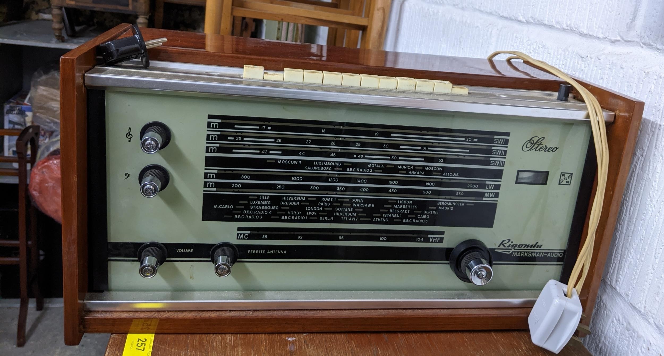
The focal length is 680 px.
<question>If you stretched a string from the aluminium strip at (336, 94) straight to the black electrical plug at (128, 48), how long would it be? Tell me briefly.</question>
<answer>roughly 19.9 cm</answer>
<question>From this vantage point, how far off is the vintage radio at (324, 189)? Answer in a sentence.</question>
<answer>Its depth is about 68.0 cm.</answer>
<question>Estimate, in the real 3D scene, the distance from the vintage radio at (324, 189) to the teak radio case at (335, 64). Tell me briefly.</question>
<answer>Straight line: 13.5 cm.</answer>
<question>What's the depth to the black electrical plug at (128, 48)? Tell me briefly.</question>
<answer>Looks like 63.9 cm.</answer>
